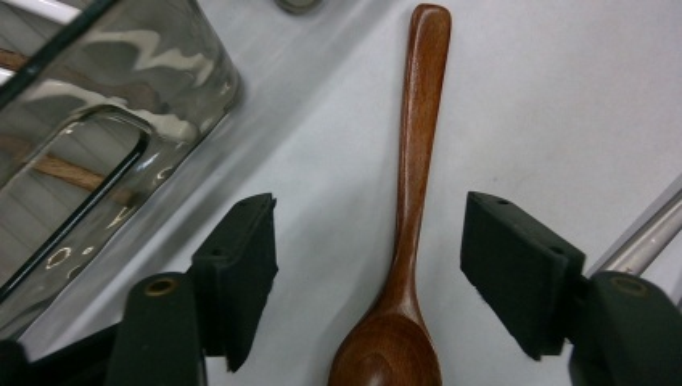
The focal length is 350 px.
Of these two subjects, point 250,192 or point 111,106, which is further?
point 250,192

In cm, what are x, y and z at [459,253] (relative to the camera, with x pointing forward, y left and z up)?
(13.7, -4.6, -2.4)

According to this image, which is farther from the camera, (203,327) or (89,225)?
(89,225)

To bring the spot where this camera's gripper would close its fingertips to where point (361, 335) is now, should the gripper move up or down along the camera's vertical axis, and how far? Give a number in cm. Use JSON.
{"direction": "down", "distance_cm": 4.3}

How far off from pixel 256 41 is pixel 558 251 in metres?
0.127

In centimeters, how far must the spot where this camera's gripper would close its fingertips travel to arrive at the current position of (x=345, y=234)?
2.5

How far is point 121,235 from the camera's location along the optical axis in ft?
0.434

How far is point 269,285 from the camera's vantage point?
0.090 meters

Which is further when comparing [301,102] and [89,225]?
[301,102]

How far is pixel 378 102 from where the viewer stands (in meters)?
0.139

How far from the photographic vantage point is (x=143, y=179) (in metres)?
0.118

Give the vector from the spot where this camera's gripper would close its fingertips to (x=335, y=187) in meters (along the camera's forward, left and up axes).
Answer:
(0.023, 0.012, 0.010)

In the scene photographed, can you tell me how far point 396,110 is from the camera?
0.139 m

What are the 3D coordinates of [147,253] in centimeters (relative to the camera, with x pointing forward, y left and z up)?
(13.2, 7.4, -2.3)

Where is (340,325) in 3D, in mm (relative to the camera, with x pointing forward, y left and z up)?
(133, 0, -51)

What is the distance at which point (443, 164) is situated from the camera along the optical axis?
0.454 ft

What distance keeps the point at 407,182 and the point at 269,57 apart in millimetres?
74

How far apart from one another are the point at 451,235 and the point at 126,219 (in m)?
0.124

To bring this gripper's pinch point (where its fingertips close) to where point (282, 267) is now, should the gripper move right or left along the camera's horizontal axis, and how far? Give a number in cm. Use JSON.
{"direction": "left", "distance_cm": 3.2}

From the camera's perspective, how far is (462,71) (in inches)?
5.55

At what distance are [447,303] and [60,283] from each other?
0.467 feet

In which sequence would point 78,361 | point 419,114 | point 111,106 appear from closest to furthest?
point 78,361 < point 111,106 < point 419,114

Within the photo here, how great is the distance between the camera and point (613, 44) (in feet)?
0.472

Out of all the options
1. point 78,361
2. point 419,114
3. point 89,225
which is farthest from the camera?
point 419,114

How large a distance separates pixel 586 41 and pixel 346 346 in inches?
6.13

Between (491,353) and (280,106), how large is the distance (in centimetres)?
12.6

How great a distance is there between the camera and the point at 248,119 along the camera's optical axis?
13.7 centimetres
